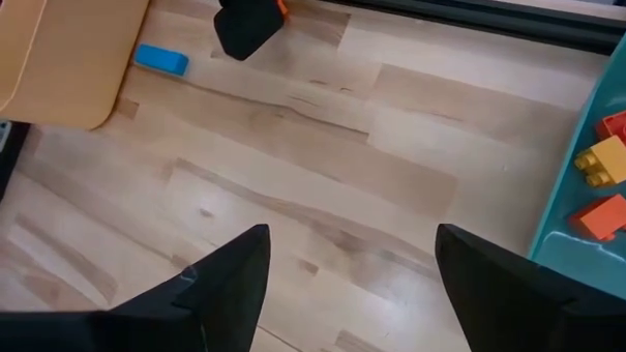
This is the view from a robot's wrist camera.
Fill the blank with left or right so the sentence is incorrect for the camera view: 'The gripper is not to the ___ of the small yellow block seen at (607,164).'
Left.
If each half of the frame held a separate inventory, which half's inventory, right or left, would be missing the small yellow block seen at (607,164)?
Left.
